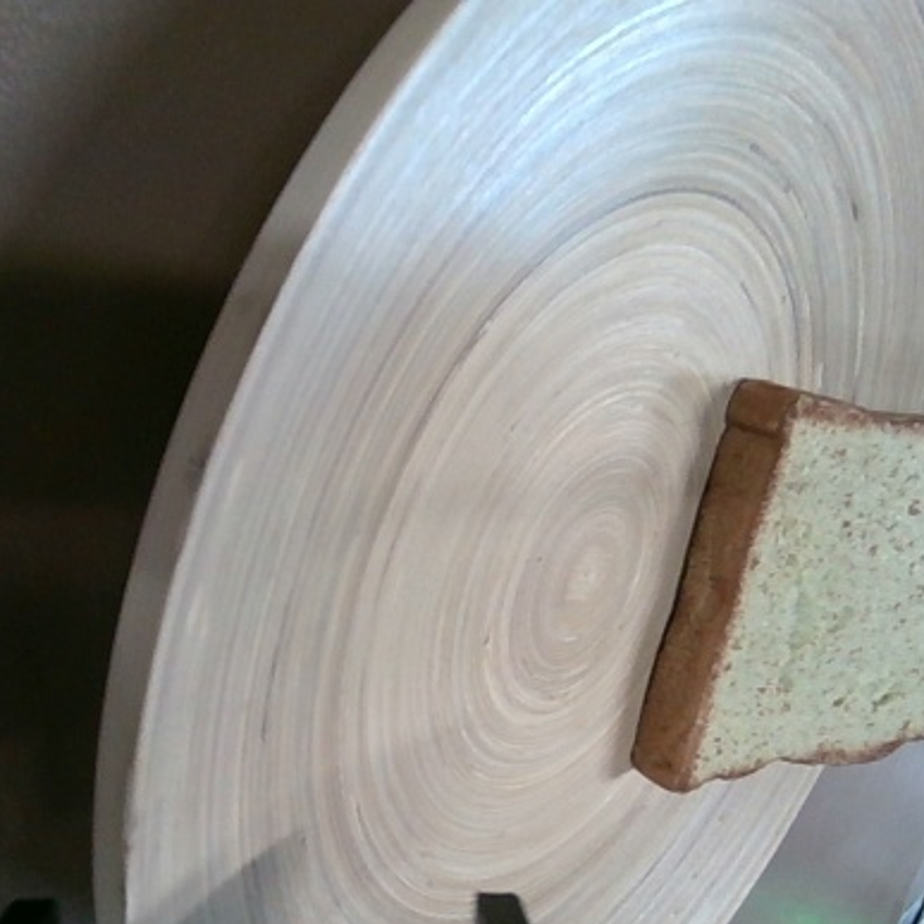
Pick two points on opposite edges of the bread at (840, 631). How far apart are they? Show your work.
Physical span ~ 10.7 cm
Edge pixels: (803, 763), (902, 416)
Span in pixels = sqrt((902 - 803)**2 + (763 - 416)**2) = 361 px
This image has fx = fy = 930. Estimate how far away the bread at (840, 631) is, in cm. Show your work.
Distance = focal length * physical span / span in pixels = 930 * 10.7 / 361 = 27.6 cm
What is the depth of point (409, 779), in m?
0.202
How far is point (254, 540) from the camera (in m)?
0.122
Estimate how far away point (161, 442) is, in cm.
14.6
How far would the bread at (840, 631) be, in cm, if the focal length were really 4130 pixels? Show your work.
Distance = focal length * physical span / span in pixels = 4130 * 10.7 / 361 = 122.4 cm
